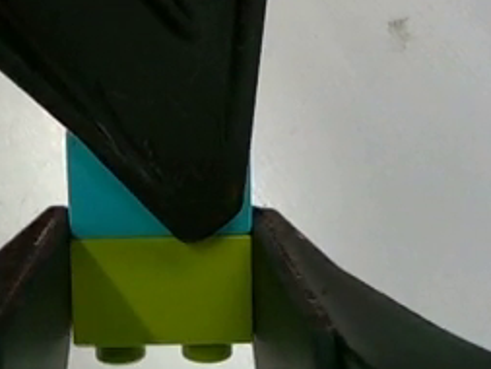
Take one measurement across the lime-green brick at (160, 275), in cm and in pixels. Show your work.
True size ~ 1.8 cm
Edge pixels: (160, 237), (162, 342)
Size in pixels = sqrt((162 - 160)**2 + (342 - 237)**2) = 105 px
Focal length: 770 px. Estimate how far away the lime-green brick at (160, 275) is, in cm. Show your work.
Distance from the camera = focal length * true size / size in pixels = 770 * 1.8 / 105 = 13.2 cm
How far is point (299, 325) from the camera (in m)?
0.089
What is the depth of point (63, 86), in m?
0.110
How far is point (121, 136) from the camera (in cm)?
11.6
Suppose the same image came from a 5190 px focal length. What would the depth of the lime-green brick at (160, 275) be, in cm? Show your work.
Distance from the camera = focal length * true size / size in pixels = 5190 * 1.8 / 105 = 89.0 cm
